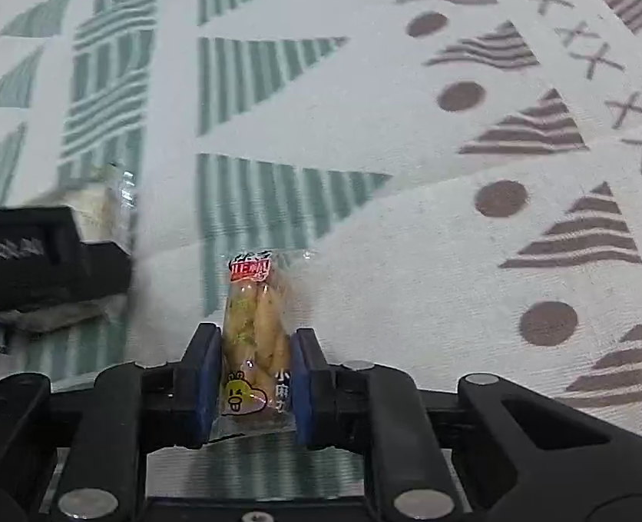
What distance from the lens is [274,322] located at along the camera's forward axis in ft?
0.457

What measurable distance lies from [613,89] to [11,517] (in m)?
0.218

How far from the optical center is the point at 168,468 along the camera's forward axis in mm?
161

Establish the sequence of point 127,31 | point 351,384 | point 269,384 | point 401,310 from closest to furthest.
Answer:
point 351,384
point 269,384
point 401,310
point 127,31

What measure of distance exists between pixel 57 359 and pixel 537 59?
0.217m

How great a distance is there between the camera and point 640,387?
5.47 inches

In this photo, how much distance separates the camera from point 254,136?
0.737ft

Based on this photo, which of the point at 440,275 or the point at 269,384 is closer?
the point at 269,384

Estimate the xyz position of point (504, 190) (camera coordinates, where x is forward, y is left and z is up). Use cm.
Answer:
(18.3, -6.1, 2.2)

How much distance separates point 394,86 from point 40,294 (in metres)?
0.155

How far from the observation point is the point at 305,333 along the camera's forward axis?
0.128m

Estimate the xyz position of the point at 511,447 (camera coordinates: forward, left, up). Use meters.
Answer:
(0.072, -0.026, -0.025)

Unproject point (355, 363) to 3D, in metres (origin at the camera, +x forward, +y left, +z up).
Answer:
(0.141, -0.009, -0.025)

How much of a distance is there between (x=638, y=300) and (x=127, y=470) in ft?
0.483

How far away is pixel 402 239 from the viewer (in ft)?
0.605

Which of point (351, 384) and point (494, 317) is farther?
point (494, 317)

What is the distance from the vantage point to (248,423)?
0.125 meters

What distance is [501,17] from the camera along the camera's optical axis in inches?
8.71

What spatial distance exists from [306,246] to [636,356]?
11.2 centimetres

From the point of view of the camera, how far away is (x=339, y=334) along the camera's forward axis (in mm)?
174

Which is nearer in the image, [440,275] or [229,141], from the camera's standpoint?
[440,275]

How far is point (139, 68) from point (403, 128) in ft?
0.498

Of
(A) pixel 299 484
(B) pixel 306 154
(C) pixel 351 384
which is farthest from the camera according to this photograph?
(B) pixel 306 154
